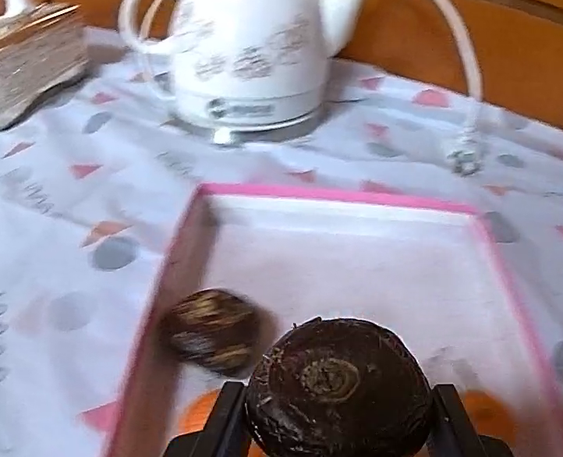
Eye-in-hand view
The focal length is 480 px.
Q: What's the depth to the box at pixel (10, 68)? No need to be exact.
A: 43 centimetres.
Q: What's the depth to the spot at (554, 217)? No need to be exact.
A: 35 centimetres.
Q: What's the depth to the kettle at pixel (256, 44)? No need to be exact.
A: 37 centimetres.
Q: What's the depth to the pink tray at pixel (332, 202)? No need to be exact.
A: 31 centimetres.
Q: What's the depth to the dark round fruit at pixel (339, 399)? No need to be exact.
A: 10 centimetres.
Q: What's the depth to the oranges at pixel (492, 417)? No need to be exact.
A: 17 centimetres.
